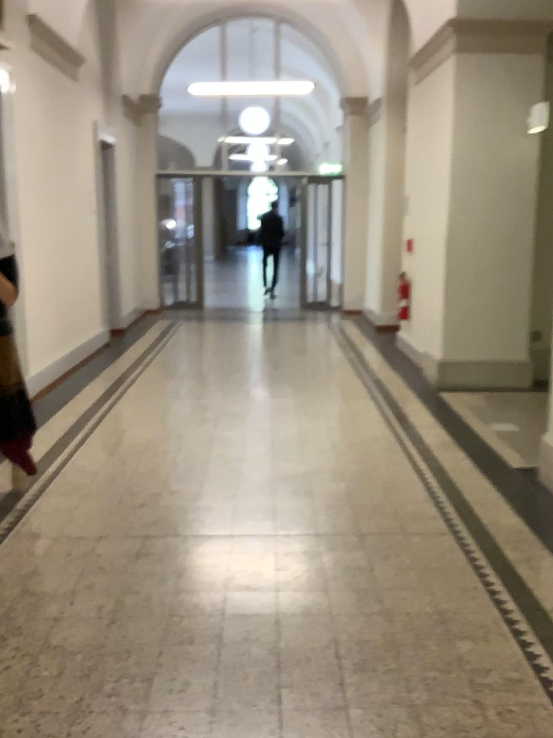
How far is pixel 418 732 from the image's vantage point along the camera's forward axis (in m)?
2.40

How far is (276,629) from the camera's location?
3.00 metres

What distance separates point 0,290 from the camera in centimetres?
416

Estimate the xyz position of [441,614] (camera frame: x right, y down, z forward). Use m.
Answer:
(0.61, 0.90, 3.11)

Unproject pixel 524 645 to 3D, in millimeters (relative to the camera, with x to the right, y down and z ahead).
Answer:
(847, 944, 2881)

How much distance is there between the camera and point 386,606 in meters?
3.18

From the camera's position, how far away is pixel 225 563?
3586mm

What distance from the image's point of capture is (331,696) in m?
2.58

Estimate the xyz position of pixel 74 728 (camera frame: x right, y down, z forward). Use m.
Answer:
(-0.57, 1.02, 2.43)

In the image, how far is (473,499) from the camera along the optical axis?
4302 mm

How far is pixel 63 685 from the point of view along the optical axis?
266cm

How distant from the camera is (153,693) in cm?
260
